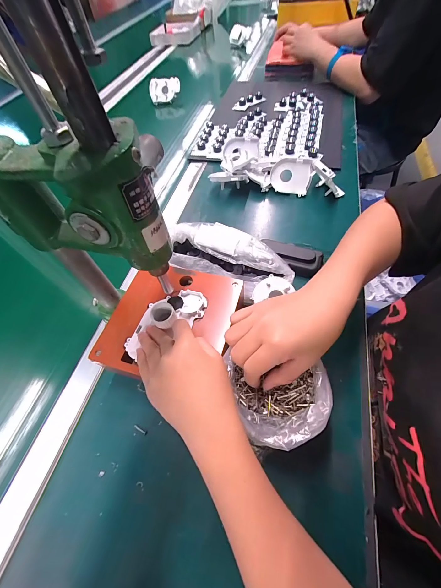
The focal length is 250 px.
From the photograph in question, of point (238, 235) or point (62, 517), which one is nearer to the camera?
point (62, 517)

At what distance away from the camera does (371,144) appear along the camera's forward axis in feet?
2.79

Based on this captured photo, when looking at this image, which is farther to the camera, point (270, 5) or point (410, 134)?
point (270, 5)

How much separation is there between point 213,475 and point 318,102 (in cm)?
87.2

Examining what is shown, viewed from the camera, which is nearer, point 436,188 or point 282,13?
point 436,188

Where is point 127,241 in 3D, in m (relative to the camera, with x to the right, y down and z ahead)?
(-0.073, -0.041, 0.194)

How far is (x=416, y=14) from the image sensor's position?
583 millimetres

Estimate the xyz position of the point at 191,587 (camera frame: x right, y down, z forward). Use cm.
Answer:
(-2.7, 27.4, 23.1)

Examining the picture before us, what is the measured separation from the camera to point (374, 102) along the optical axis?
71.5cm

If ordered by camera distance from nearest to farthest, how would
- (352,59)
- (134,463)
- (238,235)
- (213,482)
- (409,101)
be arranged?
1. (213,482)
2. (134,463)
3. (238,235)
4. (352,59)
5. (409,101)

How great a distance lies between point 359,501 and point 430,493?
118mm

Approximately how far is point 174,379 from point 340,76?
936mm

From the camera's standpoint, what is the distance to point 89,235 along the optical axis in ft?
0.60

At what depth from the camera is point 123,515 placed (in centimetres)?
26.2

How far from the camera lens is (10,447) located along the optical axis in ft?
1.01

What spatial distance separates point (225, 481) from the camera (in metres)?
0.20

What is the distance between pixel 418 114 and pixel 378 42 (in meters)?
0.29

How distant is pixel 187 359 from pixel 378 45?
35.31 inches

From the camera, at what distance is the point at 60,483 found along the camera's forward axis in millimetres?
284

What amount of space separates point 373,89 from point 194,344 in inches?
35.23

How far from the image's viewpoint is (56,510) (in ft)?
0.89

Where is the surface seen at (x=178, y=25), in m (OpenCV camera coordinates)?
(-0.201, -1.277, 1.180)

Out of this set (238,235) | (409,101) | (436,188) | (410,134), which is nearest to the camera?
(436,188)
